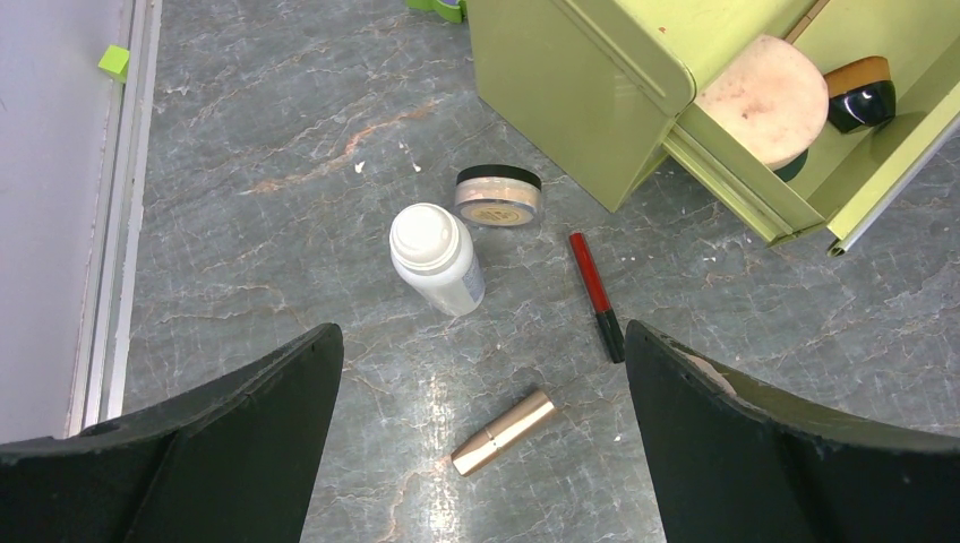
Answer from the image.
Query: Measure how far the white bottle is from the gripper's fingertips. Round it.
Result: Roughly 9 cm.
Query: What lateral correction lines the TCP up with the red-and-black pencil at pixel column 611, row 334? Round it.
Result: That's 9 cm right.
Query: To get my fingers lined up with the rose-gold tube, which way and how far do I move sideways? Round it.
Result: 3 cm right.
Query: How far forward of the tool tip is the red-and-black pencil, along the tool axis? Round it.
Result: 11 cm more.
Query: how far till the fingertips are even with the rose-gold tube
Round it.
Result: About 6 cm along the axis.
